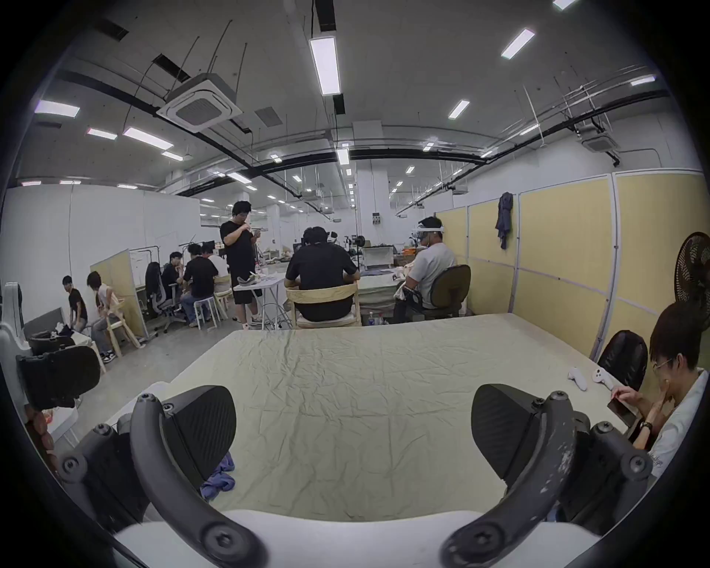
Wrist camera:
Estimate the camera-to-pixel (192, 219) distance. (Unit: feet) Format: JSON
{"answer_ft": 16.7}
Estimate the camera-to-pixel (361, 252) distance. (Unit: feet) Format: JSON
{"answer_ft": 21.3}
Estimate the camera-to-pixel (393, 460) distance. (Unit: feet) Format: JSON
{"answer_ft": 1.4}
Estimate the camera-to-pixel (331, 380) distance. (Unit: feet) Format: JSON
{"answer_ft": 2.6}
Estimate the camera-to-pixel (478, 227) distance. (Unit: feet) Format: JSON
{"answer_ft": 7.0}
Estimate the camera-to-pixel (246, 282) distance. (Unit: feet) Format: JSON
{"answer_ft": 5.8}
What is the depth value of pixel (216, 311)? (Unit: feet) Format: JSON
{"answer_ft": 9.3}
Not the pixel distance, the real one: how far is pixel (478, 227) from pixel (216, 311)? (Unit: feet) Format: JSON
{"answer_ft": 12.7}
